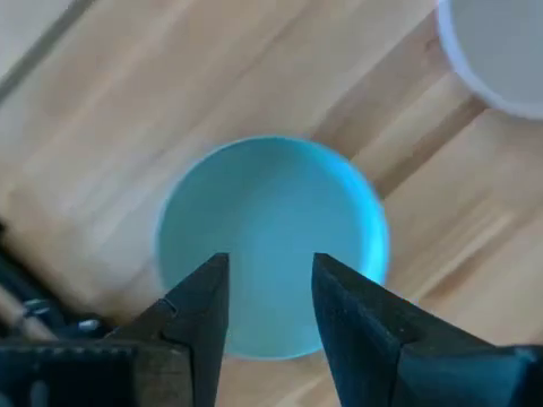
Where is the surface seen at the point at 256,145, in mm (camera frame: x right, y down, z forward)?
(-13, -46, 288)

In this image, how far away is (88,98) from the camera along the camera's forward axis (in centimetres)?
28.7

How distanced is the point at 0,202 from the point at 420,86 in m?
0.363

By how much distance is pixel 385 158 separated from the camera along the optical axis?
0.311 m

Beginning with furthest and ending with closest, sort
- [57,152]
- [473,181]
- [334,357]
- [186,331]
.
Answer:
[473,181], [57,152], [334,357], [186,331]

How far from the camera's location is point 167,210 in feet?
0.941

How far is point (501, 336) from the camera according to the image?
340mm

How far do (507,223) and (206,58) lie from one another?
28.7 cm

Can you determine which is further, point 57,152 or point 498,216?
point 498,216

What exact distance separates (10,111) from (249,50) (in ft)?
0.663

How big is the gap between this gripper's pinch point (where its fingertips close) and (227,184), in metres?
0.196

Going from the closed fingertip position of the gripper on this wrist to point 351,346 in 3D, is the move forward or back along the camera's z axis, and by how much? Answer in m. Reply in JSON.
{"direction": "back", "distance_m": 0.031}

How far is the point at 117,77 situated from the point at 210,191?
119 mm

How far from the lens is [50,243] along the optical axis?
0.302 meters

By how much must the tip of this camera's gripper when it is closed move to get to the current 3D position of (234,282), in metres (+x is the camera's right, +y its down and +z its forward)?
(-0.034, 0.048, 0.206)

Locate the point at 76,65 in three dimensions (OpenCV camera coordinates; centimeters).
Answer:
(-15.7, -11.2, 28.3)

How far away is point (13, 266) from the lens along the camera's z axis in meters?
0.292

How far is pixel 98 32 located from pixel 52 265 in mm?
199

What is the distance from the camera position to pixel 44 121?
0.287 meters

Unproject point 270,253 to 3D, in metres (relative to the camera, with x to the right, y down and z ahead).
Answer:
(-0.001, 0.043, 0.315)

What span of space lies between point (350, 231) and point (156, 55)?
21.4 centimetres

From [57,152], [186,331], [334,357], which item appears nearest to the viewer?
[186,331]

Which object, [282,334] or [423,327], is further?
[282,334]

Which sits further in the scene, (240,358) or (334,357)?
(240,358)

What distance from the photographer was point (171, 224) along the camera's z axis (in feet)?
0.956

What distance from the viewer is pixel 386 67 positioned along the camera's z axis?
30.0cm

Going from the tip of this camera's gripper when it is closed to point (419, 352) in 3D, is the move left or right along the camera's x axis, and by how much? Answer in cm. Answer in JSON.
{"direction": "right", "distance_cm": 2.1}
